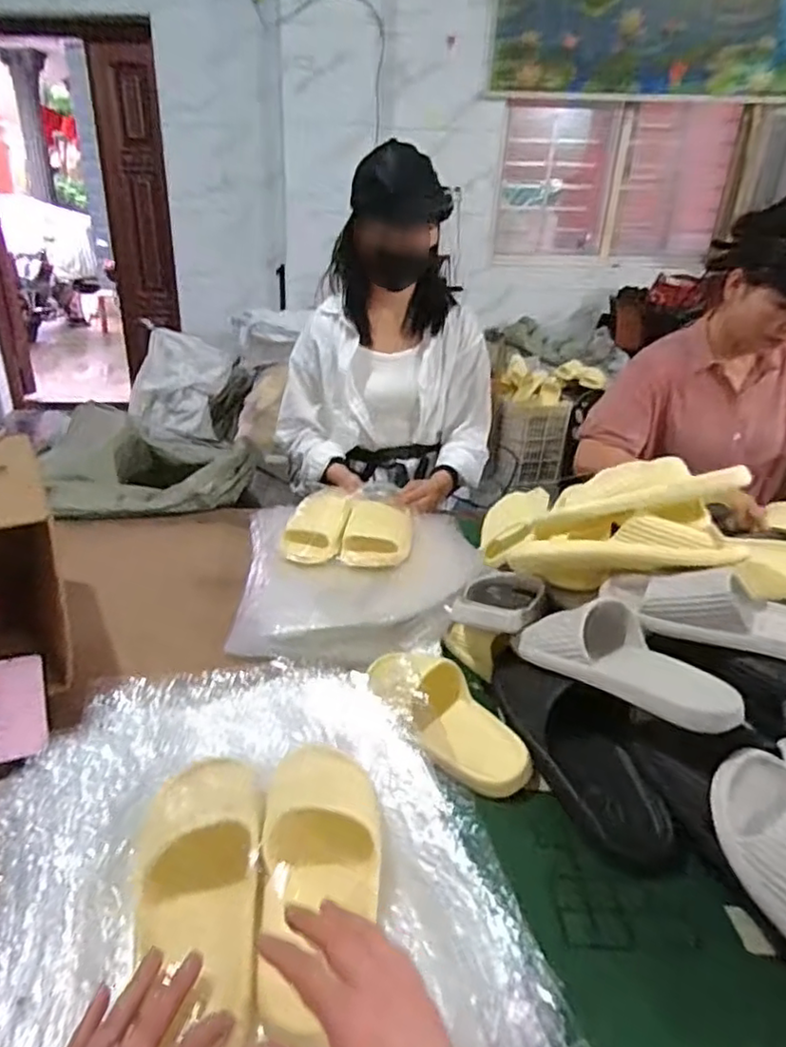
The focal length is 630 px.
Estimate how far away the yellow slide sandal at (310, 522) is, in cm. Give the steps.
Edge pixels: (327, 487), (306, 566)
Actual size ≈ 14.3 cm
Size in pixels = √((327 - 306)² + (566 - 487)²) = 82 px
Depth = focal length × actual size / size in pixels = 630 × 14.3 / 82 = 109.9 cm
